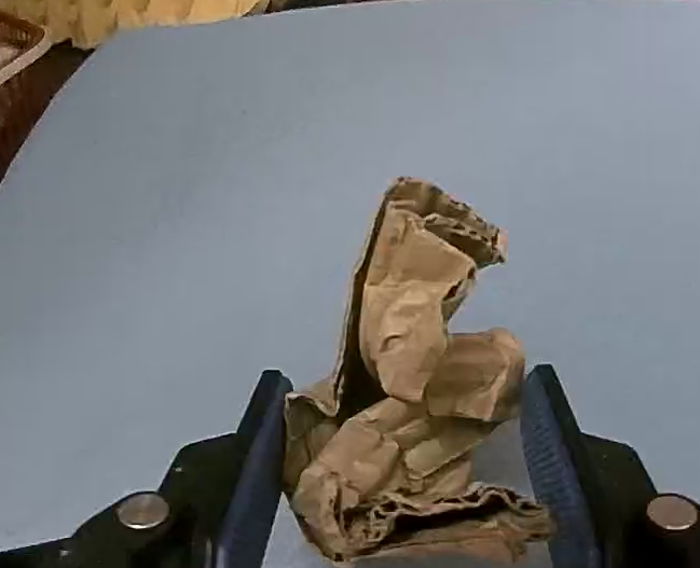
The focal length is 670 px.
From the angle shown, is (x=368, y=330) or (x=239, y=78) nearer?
(x=368, y=330)

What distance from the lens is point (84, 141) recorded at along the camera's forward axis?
1.017 feet

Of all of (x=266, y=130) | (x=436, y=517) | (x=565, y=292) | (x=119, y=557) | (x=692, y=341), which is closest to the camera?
(x=119, y=557)

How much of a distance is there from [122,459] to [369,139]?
0.545 feet

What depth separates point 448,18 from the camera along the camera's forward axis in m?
0.34

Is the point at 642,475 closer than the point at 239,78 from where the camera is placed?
Yes

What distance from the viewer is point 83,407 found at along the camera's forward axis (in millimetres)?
206

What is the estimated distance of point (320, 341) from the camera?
21.4cm

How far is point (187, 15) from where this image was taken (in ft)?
1.64

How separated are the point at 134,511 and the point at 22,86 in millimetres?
401

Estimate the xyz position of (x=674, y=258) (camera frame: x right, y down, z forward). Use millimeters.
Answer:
(116, -8, 219)

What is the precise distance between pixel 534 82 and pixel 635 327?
0.15 m

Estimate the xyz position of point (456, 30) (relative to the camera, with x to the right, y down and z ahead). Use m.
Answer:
(0.056, -0.135, 0.334)

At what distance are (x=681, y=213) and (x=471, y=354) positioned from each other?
16.6cm

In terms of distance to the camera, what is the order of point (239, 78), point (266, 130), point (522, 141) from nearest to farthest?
1. point (522, 141)
2. point (266, 130)
3. point (239, 78)

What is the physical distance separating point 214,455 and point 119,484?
0.11m

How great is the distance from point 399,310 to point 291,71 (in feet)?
0.81

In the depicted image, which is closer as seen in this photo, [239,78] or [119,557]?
[119,557]

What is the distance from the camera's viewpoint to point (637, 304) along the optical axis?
0.21 metres

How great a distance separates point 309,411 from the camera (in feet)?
0.37

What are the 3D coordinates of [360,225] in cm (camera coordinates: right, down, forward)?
(0.4, -2.2, 24.8)

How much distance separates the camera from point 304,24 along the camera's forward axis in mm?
356

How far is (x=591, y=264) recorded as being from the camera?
0.729 ft
